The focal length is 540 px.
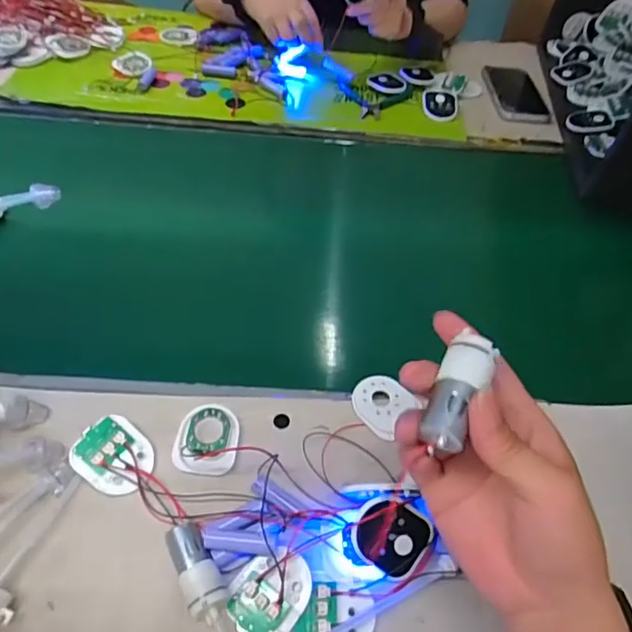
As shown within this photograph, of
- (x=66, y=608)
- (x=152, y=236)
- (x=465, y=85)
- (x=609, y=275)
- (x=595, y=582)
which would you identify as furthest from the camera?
(x=465, y=85)

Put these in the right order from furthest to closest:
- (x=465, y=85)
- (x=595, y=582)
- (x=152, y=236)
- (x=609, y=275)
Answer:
(x=465, y=85) → (x=609, y=275) → (x=152, y=236) → (x=595, y=582)

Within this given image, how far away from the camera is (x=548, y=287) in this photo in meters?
0.835

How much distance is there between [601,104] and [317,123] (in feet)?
1.409

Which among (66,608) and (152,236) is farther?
(152,236)

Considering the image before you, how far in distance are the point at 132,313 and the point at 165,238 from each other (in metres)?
0.109

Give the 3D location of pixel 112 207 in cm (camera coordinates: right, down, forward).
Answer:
(-26.9, -14.4, 70.7)

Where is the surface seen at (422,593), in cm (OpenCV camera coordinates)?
(7.3, 19.2, 36.9)

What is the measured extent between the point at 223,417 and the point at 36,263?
1.178 ft

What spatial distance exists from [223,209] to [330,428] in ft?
1.307

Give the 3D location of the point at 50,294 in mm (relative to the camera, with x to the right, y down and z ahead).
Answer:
(-322, -26, 649)

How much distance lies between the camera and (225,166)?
730mm

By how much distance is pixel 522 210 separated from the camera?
834 mm

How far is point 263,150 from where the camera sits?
728 mm

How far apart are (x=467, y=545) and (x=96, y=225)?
0.594 metres

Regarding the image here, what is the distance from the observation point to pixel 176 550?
365 mm

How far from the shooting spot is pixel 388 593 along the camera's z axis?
1.203ft

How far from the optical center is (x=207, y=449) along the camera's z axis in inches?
16.60

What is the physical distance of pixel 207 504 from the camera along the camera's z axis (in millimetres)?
402

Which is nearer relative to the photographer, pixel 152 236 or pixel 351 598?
pixel 351 598

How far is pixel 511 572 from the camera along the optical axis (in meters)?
0.274

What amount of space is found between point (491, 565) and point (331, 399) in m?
0.211

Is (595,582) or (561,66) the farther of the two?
(561,66)
